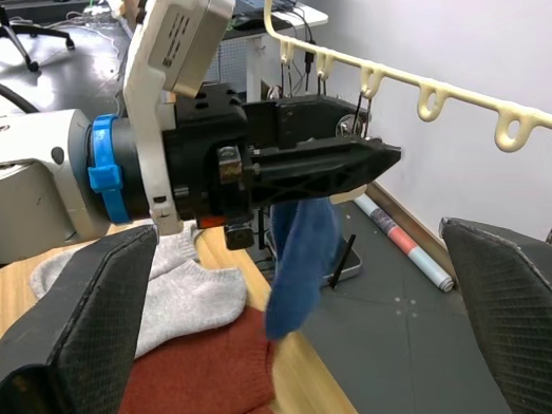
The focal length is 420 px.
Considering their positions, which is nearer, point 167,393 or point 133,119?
point 133,119

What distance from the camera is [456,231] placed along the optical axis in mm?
104

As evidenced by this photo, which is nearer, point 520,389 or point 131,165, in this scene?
point 520,389

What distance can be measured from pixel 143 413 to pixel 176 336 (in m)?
0.070

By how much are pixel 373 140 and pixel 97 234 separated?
13.6 cm

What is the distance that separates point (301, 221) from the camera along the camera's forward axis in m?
0.237

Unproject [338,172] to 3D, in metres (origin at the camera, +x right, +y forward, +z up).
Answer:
(0.028, 0.189, 0.016)

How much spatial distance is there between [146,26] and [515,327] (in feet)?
0.449

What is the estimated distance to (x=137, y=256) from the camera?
0.091 metres

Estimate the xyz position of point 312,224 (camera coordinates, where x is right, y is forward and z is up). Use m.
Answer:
(0.021, 0.241, -0.010)

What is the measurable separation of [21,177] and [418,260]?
118.6cm

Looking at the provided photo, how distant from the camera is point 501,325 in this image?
82 mm

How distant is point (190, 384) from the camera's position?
1.101 feet

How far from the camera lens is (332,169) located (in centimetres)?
18.6

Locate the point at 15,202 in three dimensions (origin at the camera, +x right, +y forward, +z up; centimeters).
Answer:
(-10.5, 16.1, 0.2)

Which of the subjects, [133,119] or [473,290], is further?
[133,119]

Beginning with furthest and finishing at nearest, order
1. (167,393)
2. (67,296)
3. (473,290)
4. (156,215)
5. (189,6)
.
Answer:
(167,393) > (156,215) > (189,6) > (473,290) > (67,296)

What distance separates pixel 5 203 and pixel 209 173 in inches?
3.22

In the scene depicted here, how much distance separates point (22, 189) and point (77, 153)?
26mm

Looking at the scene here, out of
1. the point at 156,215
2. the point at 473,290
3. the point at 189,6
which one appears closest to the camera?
the point at 473,290

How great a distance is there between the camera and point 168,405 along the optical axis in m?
0.320

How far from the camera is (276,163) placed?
18.4cm

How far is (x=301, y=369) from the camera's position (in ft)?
1.154
